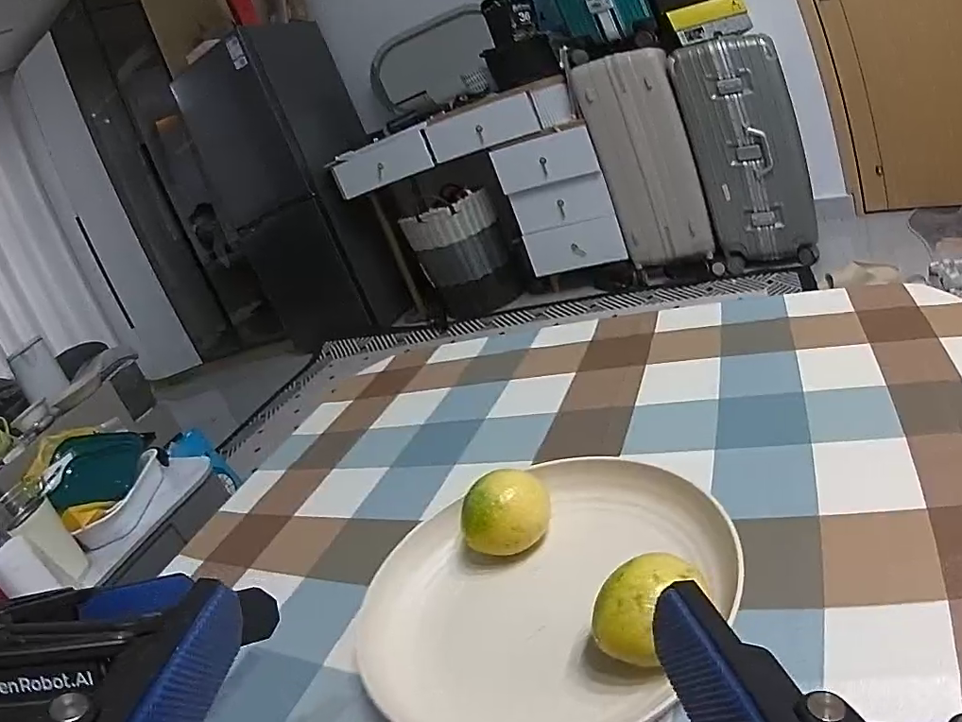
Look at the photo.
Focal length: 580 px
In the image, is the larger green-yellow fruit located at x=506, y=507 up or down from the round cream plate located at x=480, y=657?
Up

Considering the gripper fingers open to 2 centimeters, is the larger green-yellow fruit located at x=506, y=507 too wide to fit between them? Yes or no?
Yes

